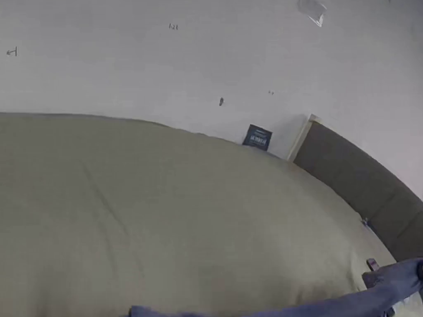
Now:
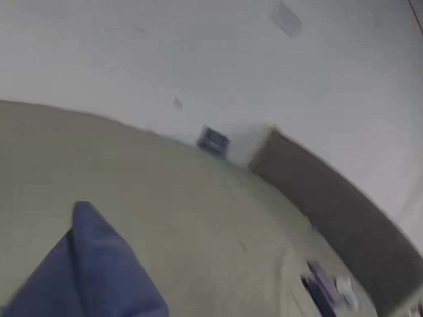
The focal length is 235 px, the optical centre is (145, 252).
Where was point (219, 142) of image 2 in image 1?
[263, 138]
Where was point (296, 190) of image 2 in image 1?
[343, 184]
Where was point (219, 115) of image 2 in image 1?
[260, 109]
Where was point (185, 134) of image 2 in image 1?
[232, 133]
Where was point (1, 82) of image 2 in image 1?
[41, 94]
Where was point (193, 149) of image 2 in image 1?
[241, 147]
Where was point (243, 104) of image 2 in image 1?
[282, 98]
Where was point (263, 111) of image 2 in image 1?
[300, 103]
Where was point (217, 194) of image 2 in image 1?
[284, 199]
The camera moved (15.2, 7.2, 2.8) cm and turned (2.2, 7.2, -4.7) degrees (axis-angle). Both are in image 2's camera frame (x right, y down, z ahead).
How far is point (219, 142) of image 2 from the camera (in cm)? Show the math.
In image 1: (263, 138)
Lens distortion: too large to triangulate
Depth ≈ 122.8 cm
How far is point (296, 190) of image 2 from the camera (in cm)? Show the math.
In image 1: (343, 184)
Lens distortion: too large to triangulate
Depth ≈ 95.7 cm
